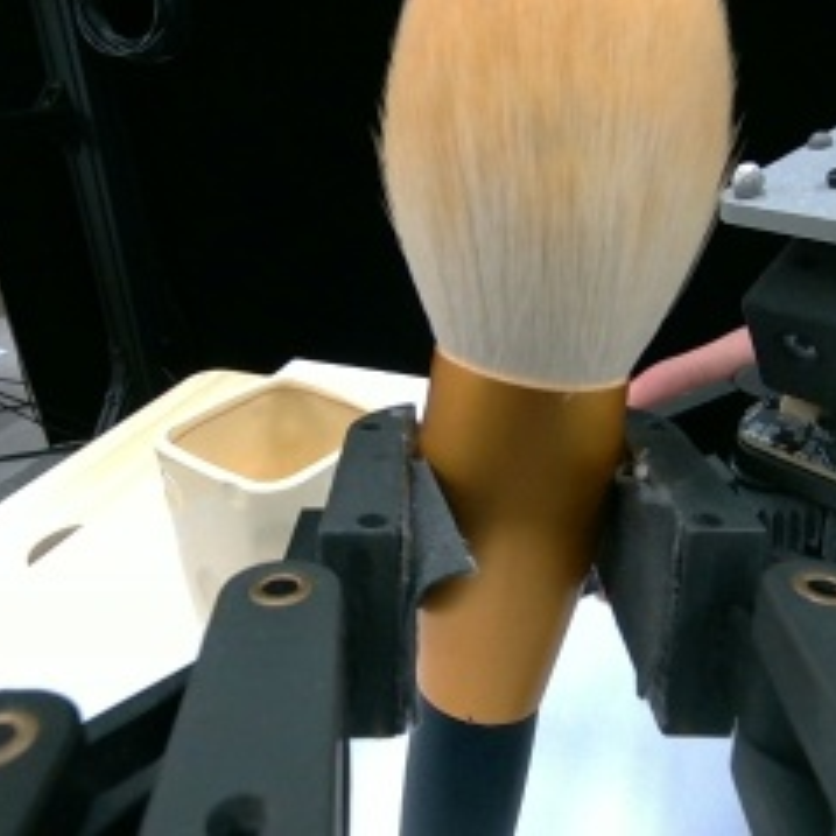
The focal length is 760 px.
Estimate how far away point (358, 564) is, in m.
0.072
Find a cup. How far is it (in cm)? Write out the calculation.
Pixel: (246, 456)
Endpoints: (176, 530), (345, 400)
Span in pixels = sqrt((345 - 176)**2 + (530 - 400)**2) = 213 px
Actual span ~ 9.2 cm
Depth = focal length * actual span / span in pixels = 760 * 9.2 / 213 = 32.8 cm
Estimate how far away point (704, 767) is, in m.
0.300
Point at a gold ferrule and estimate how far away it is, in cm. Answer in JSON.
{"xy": [519, 442], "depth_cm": 8.5}
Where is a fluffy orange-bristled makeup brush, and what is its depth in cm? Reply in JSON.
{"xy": [561, 92], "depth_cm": 6.4}
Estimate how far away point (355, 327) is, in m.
1.240
